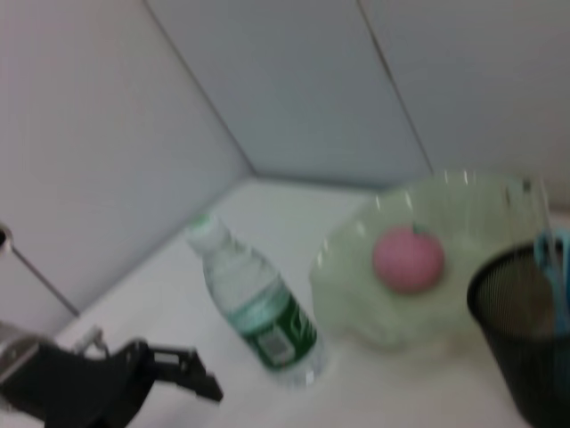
<question>How wide do my fingers need to spread to hold the bottle at pixel (259, 308), in metres?</question>
<answer>around 0.057 m</answer>
<question>What depth would a depth sensor at the camera report for the bottle at pixel (259, 308), in metres?</question>
<answer>around 0.436 m</answer>
